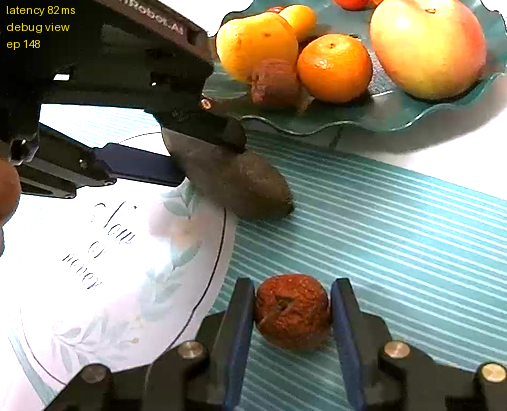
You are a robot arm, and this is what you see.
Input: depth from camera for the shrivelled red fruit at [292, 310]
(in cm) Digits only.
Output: 11.1
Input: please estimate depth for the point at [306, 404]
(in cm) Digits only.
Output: 11.4
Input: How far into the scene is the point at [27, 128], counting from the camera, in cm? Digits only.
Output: 9.1
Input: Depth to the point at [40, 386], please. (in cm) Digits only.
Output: 15.9
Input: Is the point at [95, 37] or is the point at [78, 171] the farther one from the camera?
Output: point at [78, 171]
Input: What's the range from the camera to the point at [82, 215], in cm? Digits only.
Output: 22.8
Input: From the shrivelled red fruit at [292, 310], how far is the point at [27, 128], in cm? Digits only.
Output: 11.3
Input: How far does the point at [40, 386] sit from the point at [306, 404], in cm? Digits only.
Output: 17.5
